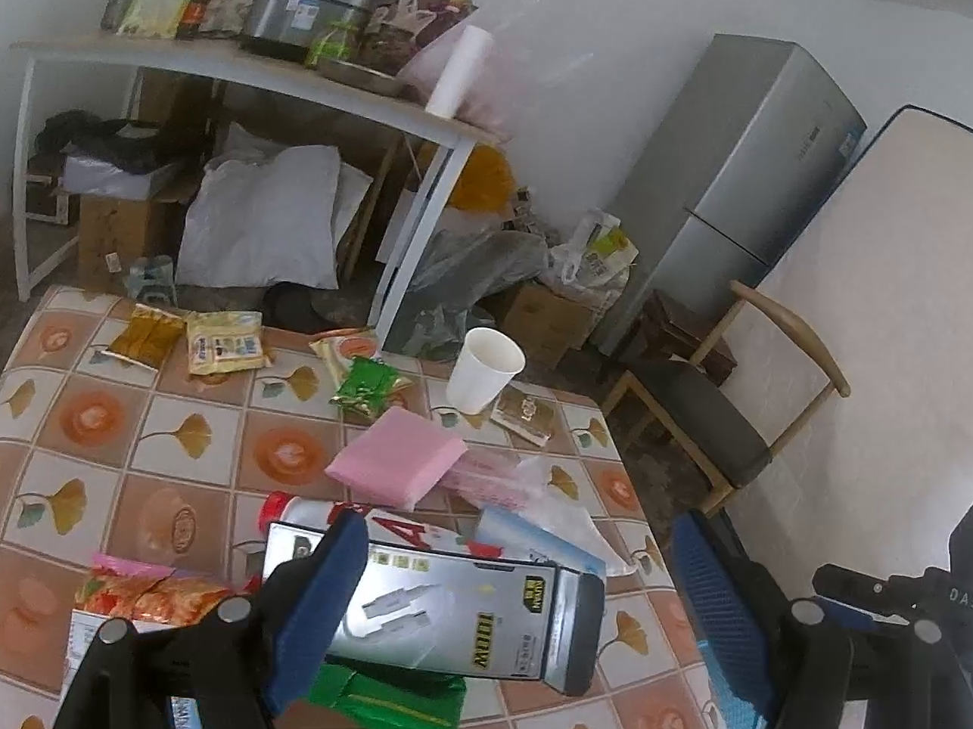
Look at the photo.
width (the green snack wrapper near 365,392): 4.7 cm.
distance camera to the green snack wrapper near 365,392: 43.2 cm.
